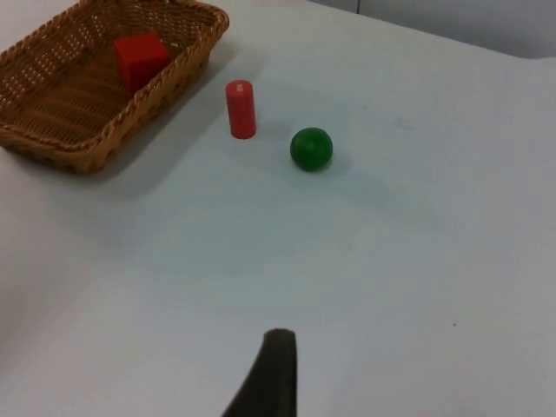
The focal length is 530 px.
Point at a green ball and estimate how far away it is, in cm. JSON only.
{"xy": [311, 142], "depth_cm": 53.8}
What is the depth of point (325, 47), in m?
0.724
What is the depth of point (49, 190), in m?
0.553
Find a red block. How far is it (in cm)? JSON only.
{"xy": [142, 54], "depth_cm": 60.3}
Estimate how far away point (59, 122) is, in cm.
61.5
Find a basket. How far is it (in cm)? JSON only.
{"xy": [68, 113], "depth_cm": 62.5}
